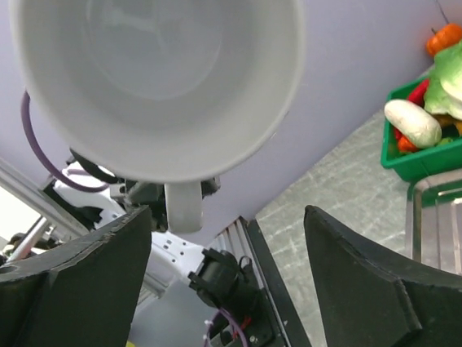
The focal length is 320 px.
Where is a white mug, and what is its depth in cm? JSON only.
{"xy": [165, 78], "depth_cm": 15.9}
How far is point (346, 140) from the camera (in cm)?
80.7
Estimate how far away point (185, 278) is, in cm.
54.6
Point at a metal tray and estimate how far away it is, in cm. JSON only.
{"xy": [449, 232], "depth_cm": 46.2}
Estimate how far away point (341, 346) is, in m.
0.095
